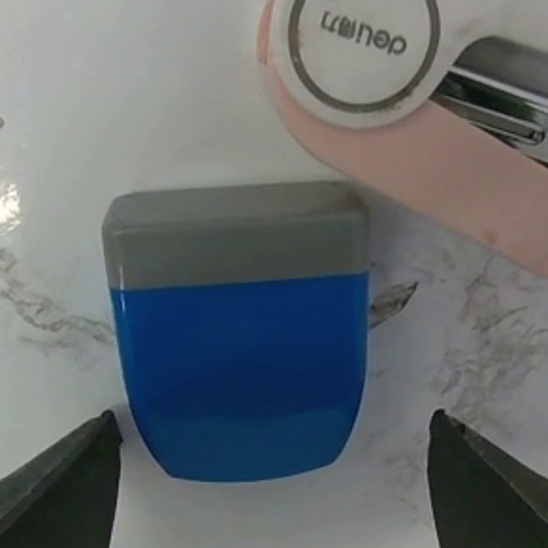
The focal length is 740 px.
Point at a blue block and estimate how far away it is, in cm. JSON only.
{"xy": [232, 338], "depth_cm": 12.3}
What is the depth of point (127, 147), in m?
0.129
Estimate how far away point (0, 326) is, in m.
0.140
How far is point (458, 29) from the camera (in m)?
0.101
